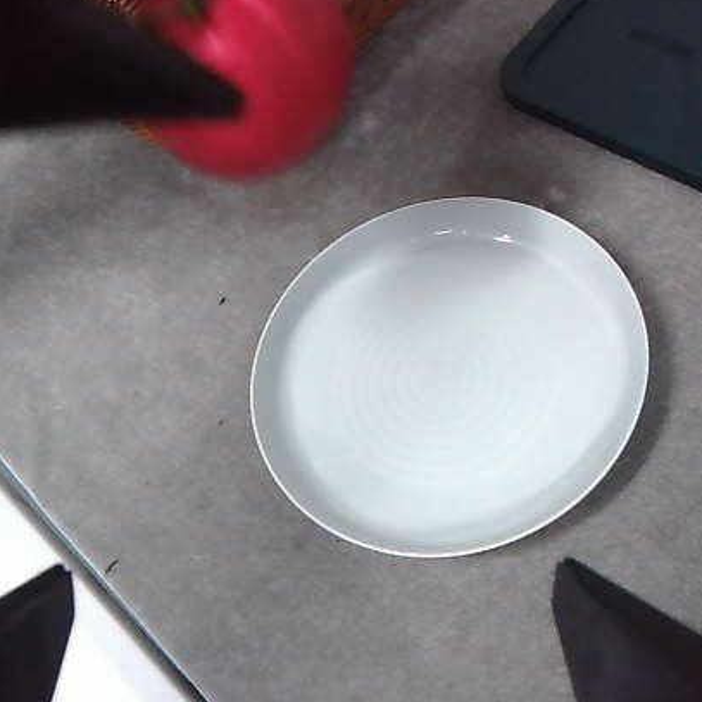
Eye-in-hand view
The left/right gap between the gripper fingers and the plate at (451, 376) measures 6.6 cm to the right.
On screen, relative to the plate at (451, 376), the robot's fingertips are lower.
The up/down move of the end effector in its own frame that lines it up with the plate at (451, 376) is 5.3 cm down.
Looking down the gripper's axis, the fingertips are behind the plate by 24.8 cm.
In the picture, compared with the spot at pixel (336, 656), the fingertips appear higher.
